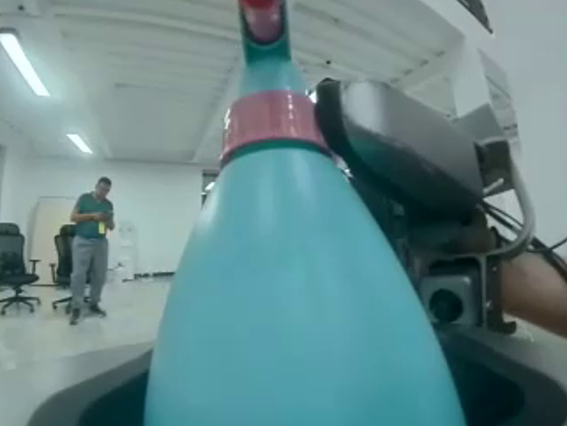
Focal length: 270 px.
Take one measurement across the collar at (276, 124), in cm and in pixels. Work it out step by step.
Physical size ≈ 2.6 cm
Opposite edges: (225, 129), (315, 121)
Size in the image = sqrt((315 - 225)^2 + (129 - 121)^2) = 90 px
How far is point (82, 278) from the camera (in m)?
2.126
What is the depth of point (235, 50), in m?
1.938
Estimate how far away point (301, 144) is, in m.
0.070
